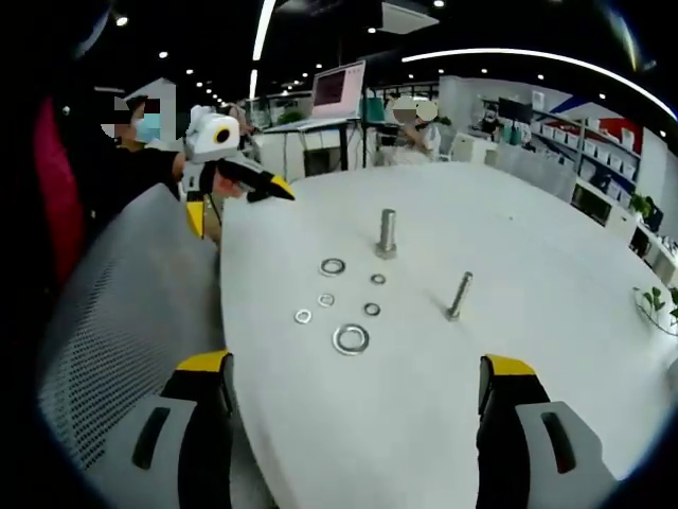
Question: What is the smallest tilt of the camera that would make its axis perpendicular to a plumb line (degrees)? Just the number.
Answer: 39

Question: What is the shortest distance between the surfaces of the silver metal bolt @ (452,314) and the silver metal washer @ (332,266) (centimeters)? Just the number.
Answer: 14.1

